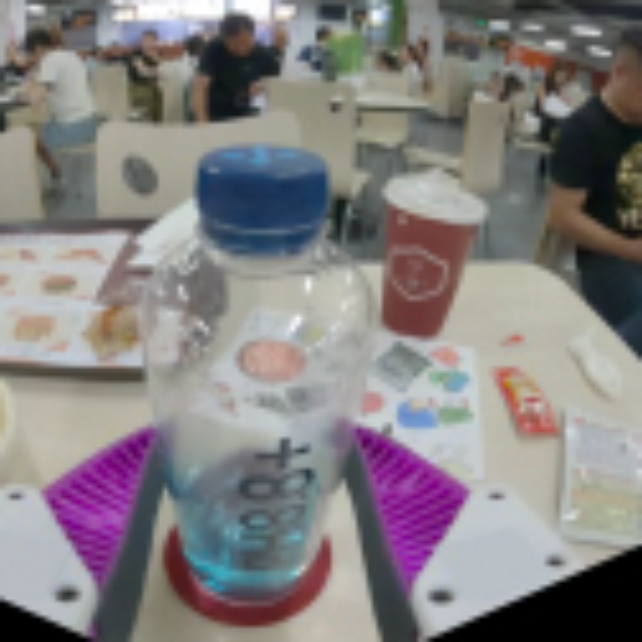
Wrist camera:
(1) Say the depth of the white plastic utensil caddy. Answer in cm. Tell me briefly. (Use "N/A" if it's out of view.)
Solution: N/A
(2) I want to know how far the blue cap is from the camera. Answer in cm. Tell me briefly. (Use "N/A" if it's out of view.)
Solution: I'd estimate 8.0 centimeters.
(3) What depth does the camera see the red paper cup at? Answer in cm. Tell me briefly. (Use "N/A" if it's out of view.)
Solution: It's roughly 34.2 centimeters from the lens.
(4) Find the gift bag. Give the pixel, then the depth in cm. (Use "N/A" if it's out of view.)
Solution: N/A
